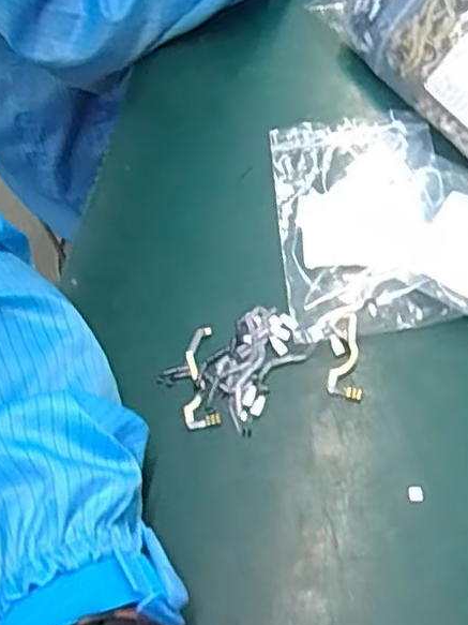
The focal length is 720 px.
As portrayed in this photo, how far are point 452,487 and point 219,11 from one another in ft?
1.120

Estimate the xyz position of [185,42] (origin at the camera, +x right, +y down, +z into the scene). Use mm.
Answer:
(-34, -190, 490)

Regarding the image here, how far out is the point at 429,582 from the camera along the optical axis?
32.6 centimetres

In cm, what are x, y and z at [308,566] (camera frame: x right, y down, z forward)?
(3.4, 11.4, 33.5)

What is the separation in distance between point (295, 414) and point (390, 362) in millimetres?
56

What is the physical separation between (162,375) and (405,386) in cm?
12.6

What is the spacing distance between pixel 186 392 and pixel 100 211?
0.418 feet

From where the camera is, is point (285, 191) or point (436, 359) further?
point (285, 191)

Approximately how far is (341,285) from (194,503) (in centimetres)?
13.6

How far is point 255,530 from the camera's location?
1.128 ft

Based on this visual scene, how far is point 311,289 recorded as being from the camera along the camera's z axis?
0.393 meters

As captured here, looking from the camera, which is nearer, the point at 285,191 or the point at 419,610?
the point at 419,610

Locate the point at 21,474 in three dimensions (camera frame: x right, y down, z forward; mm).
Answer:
(-79, 60, 275)

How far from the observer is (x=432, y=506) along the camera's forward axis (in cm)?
34.0

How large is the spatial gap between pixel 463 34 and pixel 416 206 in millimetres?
104

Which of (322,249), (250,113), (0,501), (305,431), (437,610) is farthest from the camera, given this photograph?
(250,113)

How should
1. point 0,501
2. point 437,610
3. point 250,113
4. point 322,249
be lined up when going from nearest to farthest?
point 0,501
point 437,610
point 322,249
point 250,113

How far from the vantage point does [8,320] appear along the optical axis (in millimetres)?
330

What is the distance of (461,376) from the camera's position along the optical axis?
0.364 metres

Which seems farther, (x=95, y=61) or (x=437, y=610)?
(x=95, y=61)

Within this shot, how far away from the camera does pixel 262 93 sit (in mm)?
466

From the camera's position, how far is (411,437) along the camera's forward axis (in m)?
0.357

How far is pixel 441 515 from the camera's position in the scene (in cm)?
33.7
